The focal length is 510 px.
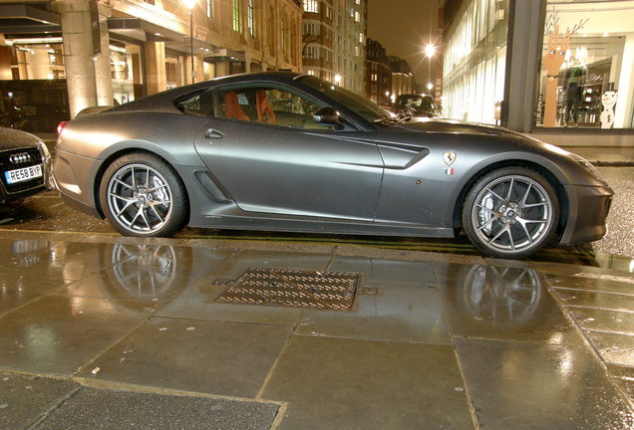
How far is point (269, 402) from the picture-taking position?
2.11 metres

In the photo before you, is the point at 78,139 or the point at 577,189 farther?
the point at 78,139

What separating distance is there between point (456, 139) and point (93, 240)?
10.9ft

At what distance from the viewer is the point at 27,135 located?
6.23m

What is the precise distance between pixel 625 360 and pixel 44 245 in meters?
4.44

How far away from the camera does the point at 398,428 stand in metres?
1.95

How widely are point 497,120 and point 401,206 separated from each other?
1271 centimetres

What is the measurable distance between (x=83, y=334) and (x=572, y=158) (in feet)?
12.3

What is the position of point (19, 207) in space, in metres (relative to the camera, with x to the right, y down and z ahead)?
(-3.72, -0.09, 6.39)

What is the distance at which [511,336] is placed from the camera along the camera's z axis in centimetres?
275

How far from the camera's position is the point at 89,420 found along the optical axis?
1994mm

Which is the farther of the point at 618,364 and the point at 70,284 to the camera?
the point at 70,284

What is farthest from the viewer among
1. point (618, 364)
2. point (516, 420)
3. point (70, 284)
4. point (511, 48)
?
point (511, 48)

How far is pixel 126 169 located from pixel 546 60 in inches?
522

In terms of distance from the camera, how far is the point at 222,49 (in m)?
30.7

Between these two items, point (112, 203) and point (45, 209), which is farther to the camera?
point (45, 209)

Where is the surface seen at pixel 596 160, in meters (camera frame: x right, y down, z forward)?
(5.78, -1.12, 10.57)

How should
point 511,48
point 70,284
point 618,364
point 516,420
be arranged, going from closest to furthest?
point 516,420, point 618,364, point 70,284, point 511,48

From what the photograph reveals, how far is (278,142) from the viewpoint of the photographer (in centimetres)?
425

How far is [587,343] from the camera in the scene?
2.68m

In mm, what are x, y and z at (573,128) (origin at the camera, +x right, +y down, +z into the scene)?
(7182, -2413, 14305)

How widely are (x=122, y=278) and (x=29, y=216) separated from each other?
3.00 m

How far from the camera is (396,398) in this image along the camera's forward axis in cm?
215
